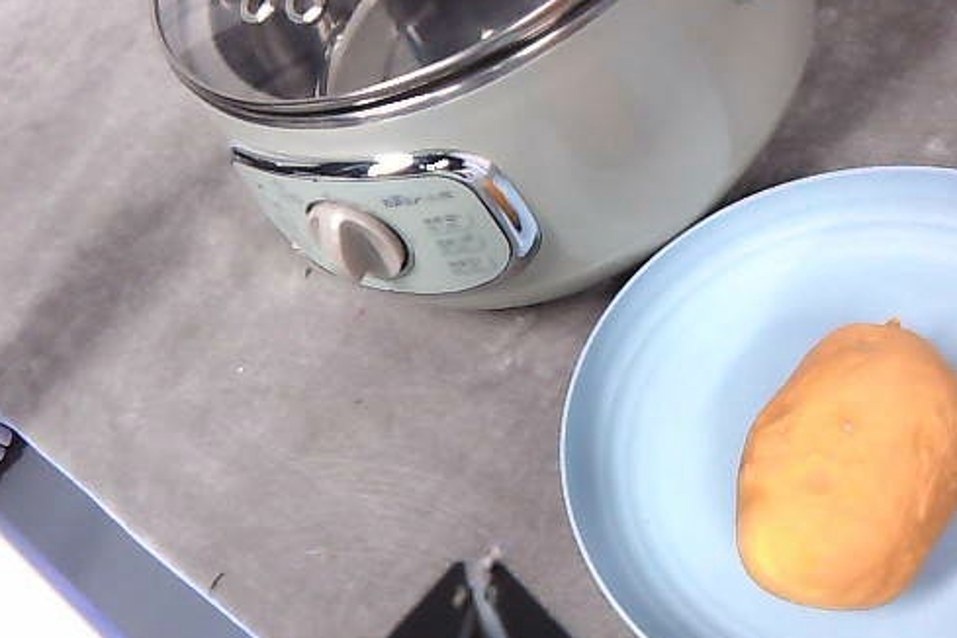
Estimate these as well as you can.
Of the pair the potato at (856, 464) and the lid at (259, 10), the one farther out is the lid.
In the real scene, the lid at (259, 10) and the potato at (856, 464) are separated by 302 millimetres, point to point.
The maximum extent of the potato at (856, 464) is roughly 88 millimetres.
